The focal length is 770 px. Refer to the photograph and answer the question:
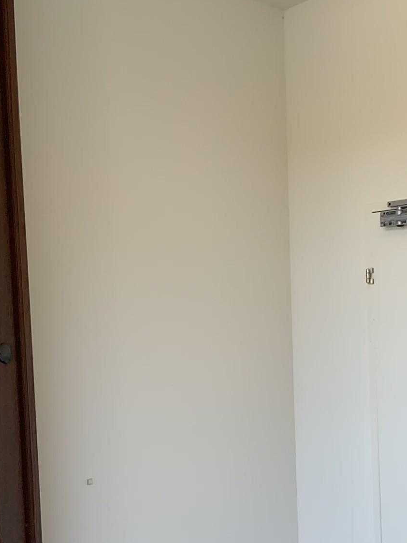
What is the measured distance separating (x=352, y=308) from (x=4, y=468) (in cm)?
162

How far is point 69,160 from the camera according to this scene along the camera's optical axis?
2.85 metres

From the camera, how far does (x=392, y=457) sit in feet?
10.2

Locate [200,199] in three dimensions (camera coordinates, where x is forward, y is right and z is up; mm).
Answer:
(3274, -12, 296)

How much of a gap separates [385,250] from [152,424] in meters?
1.17

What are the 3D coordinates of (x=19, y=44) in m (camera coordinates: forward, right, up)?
(2.74, -0.62, 0.76)

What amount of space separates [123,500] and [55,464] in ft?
1.12

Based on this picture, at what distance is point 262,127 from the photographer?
3.57 metres

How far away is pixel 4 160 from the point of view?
2.45 meters

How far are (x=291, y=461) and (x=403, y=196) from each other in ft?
4.28

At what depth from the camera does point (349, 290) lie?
3285 mm

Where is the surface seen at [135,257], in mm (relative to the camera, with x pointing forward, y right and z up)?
(3016, -261, 50)

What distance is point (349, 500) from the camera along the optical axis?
3.28 m

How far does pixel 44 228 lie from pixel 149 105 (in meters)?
0.70

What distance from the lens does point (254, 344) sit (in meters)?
3.46

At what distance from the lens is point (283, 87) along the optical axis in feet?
11.8

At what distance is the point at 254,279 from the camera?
348 cm
